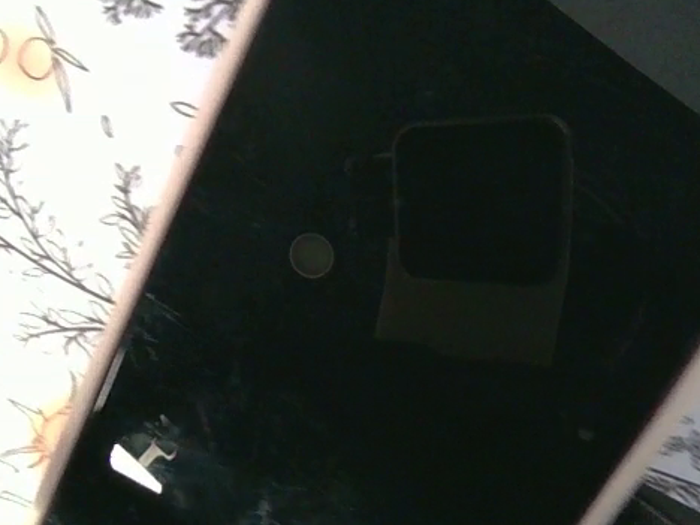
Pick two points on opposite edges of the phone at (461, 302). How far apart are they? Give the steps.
Physical size ≈ 8.5 cm
Endpoints: (174, 179), (696, 404)
Apparent size = sqrt((696 - 174)^2 + (404 - 179)^2) = 568 px
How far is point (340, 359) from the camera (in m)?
0.091
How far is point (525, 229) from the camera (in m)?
0.084
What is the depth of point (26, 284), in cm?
11.4
